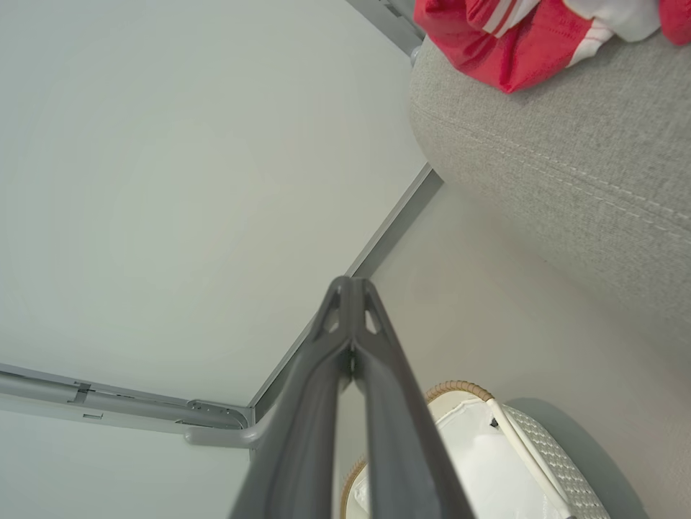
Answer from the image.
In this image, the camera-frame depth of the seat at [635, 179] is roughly 16 cm.
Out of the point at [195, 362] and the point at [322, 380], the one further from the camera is the point at [195, 362].
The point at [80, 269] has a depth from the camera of 66 cm.
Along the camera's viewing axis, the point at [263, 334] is 86 cm out.
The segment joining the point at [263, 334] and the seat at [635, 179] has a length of 81 cm.
